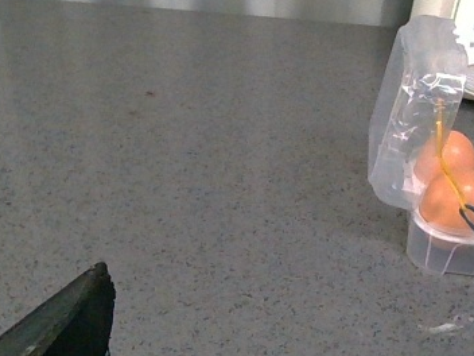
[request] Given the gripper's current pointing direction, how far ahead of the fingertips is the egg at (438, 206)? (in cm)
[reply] Roughly 18.8 centimetres.
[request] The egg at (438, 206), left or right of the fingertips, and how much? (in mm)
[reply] Right by 83 millimetres.
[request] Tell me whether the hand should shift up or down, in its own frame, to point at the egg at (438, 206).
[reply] Down.
